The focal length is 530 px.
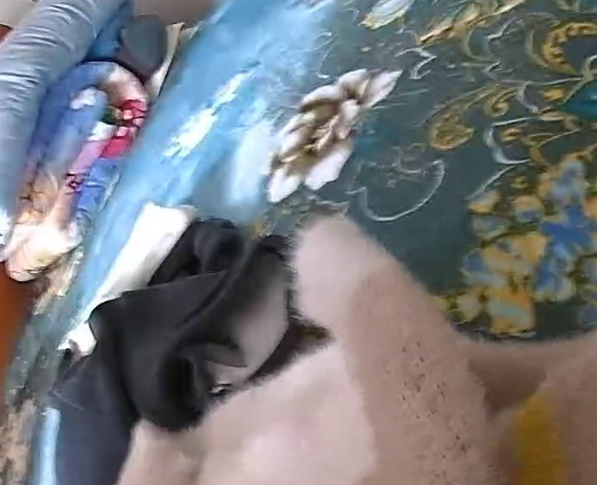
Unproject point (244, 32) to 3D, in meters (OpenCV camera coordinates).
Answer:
(-0.133, -0.434, 1.024)

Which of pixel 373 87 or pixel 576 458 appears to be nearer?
pixel 576 458

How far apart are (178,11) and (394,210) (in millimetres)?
1645

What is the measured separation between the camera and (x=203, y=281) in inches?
16.95

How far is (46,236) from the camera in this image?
1.113m

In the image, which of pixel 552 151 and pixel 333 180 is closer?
pixel 552 151

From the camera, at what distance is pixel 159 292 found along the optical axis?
1.479 feet

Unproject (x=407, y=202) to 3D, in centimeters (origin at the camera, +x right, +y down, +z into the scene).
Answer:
(7.0, -2.7, 34.4)

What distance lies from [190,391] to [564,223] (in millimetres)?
257

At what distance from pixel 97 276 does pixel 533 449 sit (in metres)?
0.844

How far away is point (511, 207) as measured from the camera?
0.277 meters

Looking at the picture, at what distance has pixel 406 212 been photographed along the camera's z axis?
340mm

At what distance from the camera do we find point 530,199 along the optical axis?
0.269 meters

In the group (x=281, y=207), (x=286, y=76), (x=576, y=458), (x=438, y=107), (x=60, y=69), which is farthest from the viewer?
(x=60, y=69)

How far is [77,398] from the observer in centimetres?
39.0

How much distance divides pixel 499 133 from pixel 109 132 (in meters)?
1.083

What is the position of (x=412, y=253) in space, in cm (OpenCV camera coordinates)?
(6.9, 0.6, 31.5)

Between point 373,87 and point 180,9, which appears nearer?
point 373,87

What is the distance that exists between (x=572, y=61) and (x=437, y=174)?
12.3 cm

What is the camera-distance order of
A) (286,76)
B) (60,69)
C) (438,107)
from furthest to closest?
(60,69)
(286,76)
(438,107)

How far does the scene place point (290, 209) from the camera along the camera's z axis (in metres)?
0.458

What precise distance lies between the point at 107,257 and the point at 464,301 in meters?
0.739

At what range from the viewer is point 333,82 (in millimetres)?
542
